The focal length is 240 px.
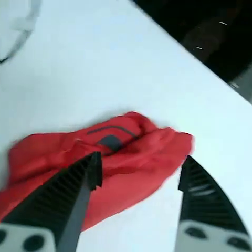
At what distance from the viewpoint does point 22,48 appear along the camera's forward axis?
0.375 meters

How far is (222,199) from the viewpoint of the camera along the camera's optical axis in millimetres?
96

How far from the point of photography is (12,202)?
267 millimetres

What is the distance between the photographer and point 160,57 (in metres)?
0.447

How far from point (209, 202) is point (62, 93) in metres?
0.317

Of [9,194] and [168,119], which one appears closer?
[9,194]

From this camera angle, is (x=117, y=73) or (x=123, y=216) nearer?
(x=123, y=216)

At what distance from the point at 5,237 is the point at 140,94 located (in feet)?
1.165

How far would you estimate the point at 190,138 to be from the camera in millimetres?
384

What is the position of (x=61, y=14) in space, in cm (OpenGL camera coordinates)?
(-11.4, 19.8, -41.6)

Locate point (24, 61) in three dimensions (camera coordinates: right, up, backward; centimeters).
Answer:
(-16.1, 10.2, -36.8)

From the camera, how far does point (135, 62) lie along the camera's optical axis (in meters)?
0.428

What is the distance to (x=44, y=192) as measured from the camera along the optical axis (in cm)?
9.8

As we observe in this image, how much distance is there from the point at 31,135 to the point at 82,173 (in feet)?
0.784

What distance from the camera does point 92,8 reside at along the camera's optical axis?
1.443ft

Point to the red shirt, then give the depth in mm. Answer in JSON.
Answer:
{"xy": [136, 141], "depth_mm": 357}

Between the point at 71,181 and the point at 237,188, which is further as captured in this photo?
the point at 237,188

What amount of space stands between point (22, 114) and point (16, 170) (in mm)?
84
